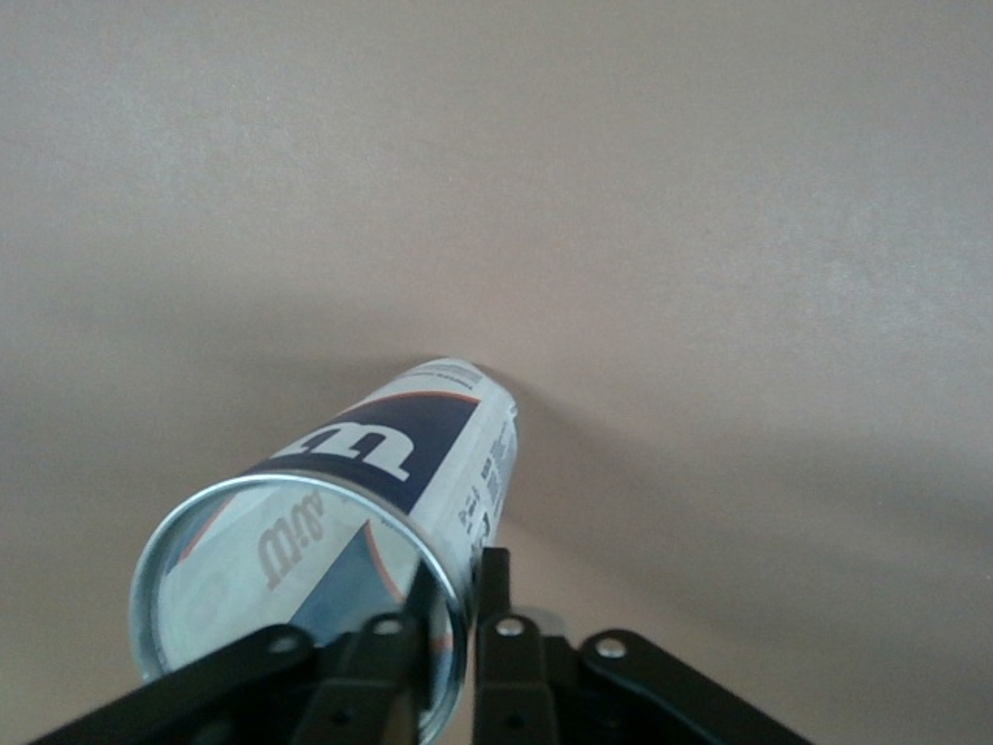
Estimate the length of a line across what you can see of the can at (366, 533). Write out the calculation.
Real size ≈ 6.6 cm
Opposite edges: (195, 495), (476, 558)
Apparent size = sqrt((476 - 195)^2 + (558 - 495)^2) = 288 px
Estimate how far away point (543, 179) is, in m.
0.31
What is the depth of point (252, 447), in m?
0.34
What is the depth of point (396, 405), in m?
0.20
